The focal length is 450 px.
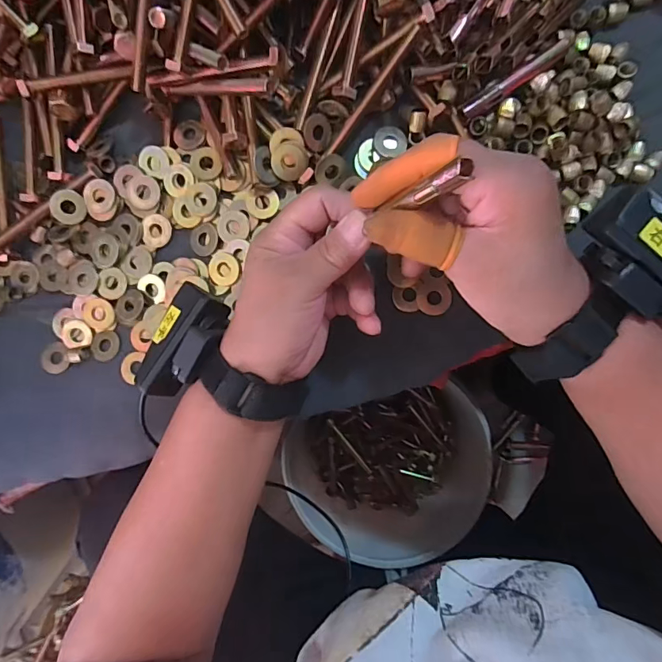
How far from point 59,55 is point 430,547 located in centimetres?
62.5

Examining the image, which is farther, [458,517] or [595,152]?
[458,517]

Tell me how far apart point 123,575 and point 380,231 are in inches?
9.73

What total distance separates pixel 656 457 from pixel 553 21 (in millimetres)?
295

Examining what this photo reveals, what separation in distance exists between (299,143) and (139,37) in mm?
119

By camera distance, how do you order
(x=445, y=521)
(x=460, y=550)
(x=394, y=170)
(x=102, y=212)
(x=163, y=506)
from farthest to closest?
(x=445, y=521) → (x=460, y=550) → (x=102, y=212) → (x=163, y=506) → (x=394, y=170)

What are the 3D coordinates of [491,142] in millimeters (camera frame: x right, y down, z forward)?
(112, -131, 318)

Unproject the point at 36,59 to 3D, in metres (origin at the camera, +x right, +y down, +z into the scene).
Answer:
(-0.211, -0.194, 0.322)

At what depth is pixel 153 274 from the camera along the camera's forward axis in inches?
13.35

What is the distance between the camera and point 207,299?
0.27m

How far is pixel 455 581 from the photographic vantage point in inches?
12.48

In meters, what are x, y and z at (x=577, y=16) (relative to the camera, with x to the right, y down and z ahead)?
(0.171, -0.219, 0.320)

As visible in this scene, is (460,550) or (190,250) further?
(460,550)

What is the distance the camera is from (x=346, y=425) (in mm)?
679

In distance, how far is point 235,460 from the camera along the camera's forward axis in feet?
0.88

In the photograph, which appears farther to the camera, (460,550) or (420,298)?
(460,550)

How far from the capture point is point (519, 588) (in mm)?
287

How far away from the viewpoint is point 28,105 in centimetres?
33.0

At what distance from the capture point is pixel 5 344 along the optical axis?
1.153ft

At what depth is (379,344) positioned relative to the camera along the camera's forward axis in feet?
1.08

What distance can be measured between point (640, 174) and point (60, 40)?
16.72 inches

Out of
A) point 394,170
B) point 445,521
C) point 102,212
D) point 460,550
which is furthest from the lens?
point 445,521

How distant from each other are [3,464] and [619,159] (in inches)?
20.04
